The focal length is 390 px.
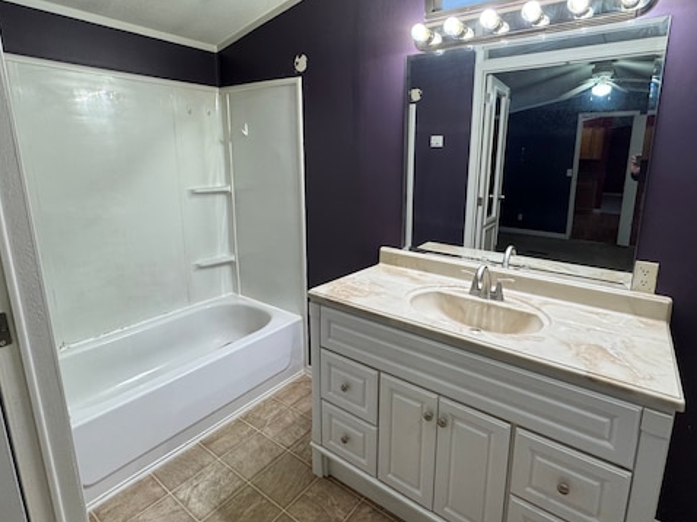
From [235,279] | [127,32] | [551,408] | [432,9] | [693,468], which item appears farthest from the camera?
[235,279]

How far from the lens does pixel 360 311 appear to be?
142cm

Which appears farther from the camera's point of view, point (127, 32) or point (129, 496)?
point (127, 32)

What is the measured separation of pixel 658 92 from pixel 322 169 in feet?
5.17

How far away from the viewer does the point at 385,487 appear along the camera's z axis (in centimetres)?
155

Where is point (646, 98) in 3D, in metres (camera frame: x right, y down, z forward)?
(1.02, -0.55, 1.18)

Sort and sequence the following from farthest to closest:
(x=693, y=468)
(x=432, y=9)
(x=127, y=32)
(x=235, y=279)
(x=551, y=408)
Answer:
(x=235, y=279)
(x=127, y=32)
(x=432, y=9)
(x=693, y=468)
(x=551, y=408)

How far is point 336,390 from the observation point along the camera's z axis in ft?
5.29

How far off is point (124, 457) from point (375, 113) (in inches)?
75.9

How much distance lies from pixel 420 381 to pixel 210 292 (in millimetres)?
2013

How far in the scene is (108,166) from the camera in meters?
2.27

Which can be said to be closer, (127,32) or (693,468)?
(693,468)

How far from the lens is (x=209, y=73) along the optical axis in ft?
8.40

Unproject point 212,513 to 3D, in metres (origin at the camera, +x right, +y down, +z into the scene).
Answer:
(-0.53, 0.99, 1.69)

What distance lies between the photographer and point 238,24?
7.34 ft

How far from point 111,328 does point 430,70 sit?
2.33 meters

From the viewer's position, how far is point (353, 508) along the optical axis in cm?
166

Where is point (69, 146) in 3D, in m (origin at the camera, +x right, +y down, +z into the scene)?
(-1.45, -0.61, 2.12)

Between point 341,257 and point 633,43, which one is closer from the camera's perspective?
point 633,43

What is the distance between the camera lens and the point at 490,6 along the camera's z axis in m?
1.42

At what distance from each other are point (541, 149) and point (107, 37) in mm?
2317

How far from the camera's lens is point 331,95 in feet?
6.68

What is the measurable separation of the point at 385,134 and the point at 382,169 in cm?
18
